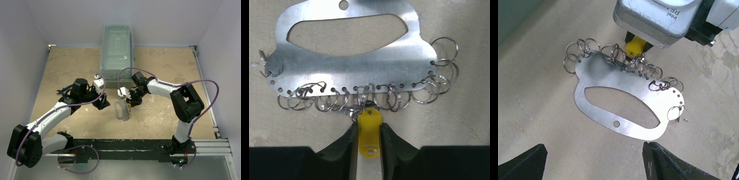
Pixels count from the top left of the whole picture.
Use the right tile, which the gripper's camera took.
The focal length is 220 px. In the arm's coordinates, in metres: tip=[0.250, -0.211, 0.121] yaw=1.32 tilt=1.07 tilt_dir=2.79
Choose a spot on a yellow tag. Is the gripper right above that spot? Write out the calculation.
Yellow tag: at (635, 45)
Going straight down, the gripper lands at: (584, 151)
Gap right in the image ≈ 0.057 m
Gap up in the image ≈ 0.130 m
Image right, in the arm's axes = (cos(yaw), sin(yaw)) = (cos(1.32), sin(1.32)) = (0.248, 0.969)
Image up, in the arm's axes = (-sin(yaw), cos(yaw)) = (-0.969, 0.248)
Move = gap right * image right + gap up * image up = 0.057 * (0.248, 0.969) + 0.130 * (-0.969, 0.248) = (-0.112, 0.087) m
Goal = tip + move = (0.250, -0.211) + (-0.112, 0.087) = (0.138, -0.124) m
Distance to move = sqrt((-0.112)^2 + 0.087^2) = 0.142 m
Lined up (within 0.02 m)? 0.142 >= 0.02, so no
